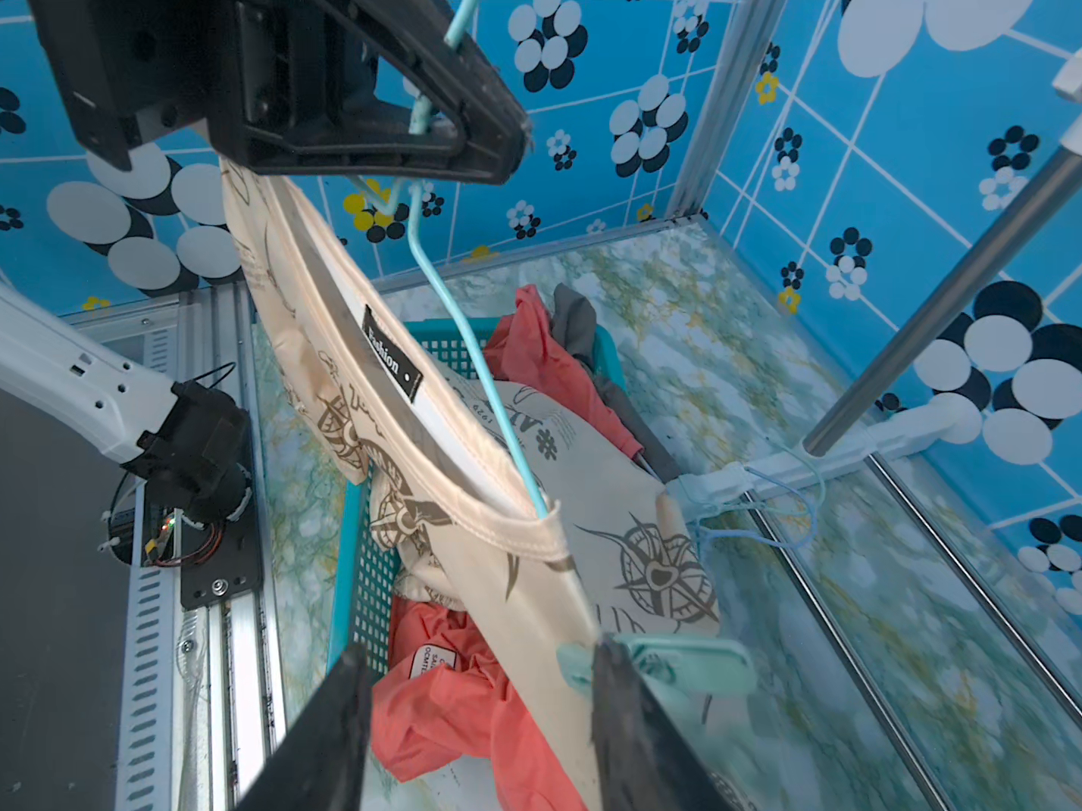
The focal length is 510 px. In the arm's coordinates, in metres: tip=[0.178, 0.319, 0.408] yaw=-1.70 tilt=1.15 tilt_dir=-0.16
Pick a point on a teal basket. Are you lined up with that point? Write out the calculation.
Teal basket: pixel (366, 563)
Spot straight below the gripper: (434, 787)
Offset right in the picture ≈ -0.064 m
Offset up in the picture ≈ 0.136 m
Picture right, in the arm's axes = (cos(yaw), sin(yaw)) = (cos(-1.70), sin(-1.70)) = (-0.129, -0.992)
Picture up, in the arm's axes = (-sin(yaw), cos(yaw)) = (0.992, -0.129)
Move = offset right * picture right + offset up * picture up = -0.064 * (-0.129, -0.992) + 0.136 * (0.992, -0.129) = (0.143, 0.046) m
Goal = tip + move = (0.178, 0.319) + (0.143, 0.046) = (0.321, 0.365) m
Length of the move = sqrt(0.143^2 + 0.046^2) = 0.150 m
Lined up (within 0.02 m)? 0.150 >= 0.02, so no
